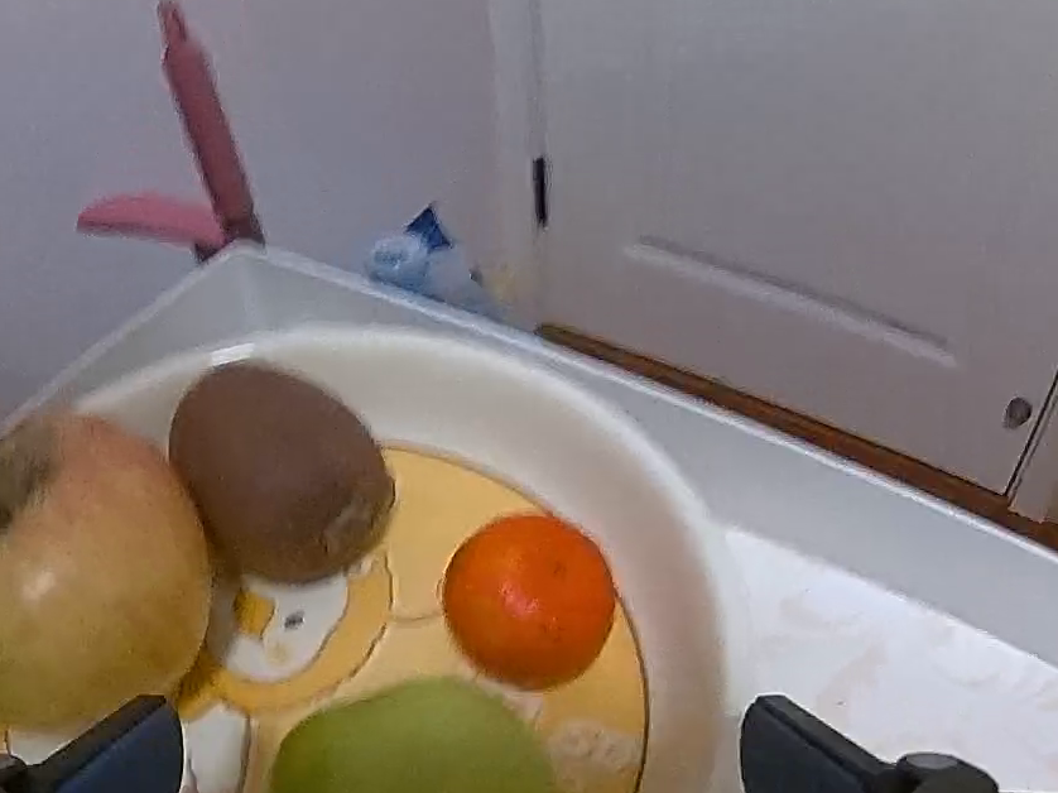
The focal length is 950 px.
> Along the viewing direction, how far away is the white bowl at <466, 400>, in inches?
Around 10.0 in
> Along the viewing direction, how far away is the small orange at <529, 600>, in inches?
Around 7.9 in
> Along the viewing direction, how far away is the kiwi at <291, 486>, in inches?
Around 8.8 in
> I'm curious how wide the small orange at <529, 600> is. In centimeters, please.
Around 3.8 cm
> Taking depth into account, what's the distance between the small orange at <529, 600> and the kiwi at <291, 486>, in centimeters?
Around 6.4 cm
